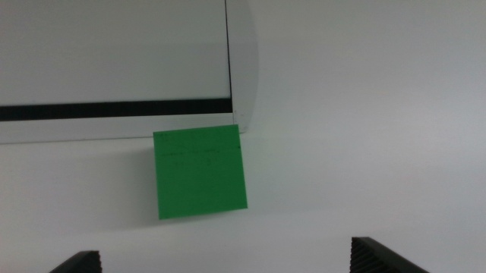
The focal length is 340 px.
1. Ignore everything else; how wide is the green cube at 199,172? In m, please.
Approx. 0.051 m.
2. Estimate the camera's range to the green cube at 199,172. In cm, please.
Approx. 20.6 cm.
